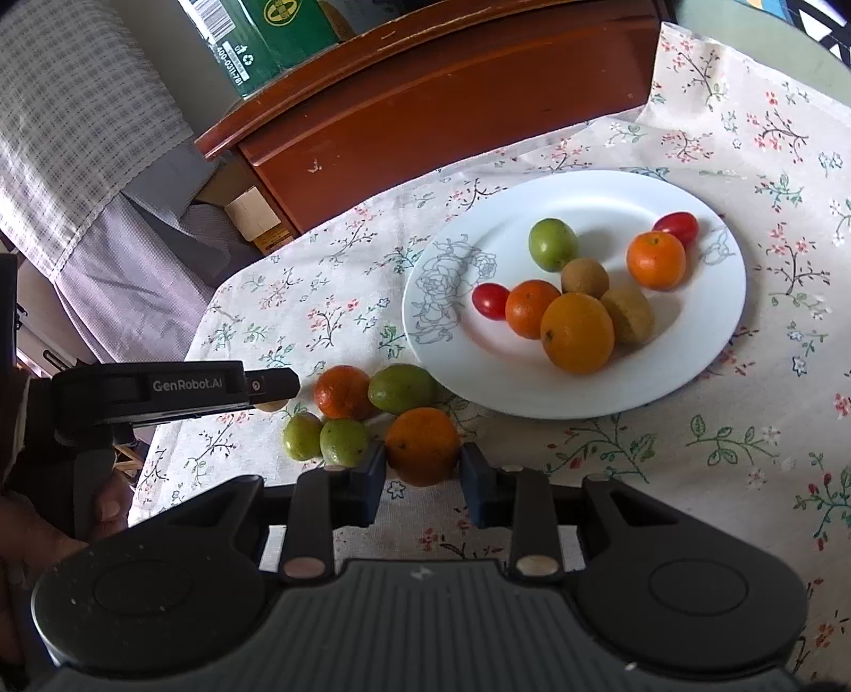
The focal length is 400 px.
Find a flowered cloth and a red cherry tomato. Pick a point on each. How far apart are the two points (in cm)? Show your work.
Flowered cloth: at (749, 447), depth ≈ 11.7 cm
Red cherry tomato: at (489, 296), depth ≈ 20.8 cm
Difference in the image plane ≈ 11.9 cm
Depth difference = 20.8 − 11.7 = 9.1 cm
Total distance = √(difference in the image plane² + depth difference²) = √(11.9² + 9.1²) = 15.0 cm
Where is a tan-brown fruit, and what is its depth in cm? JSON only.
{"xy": [631, 311], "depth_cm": 15.5}
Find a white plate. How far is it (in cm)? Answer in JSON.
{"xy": [471, 354], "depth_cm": 20.1}
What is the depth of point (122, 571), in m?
0.044
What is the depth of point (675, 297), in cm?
16.9
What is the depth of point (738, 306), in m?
0.140
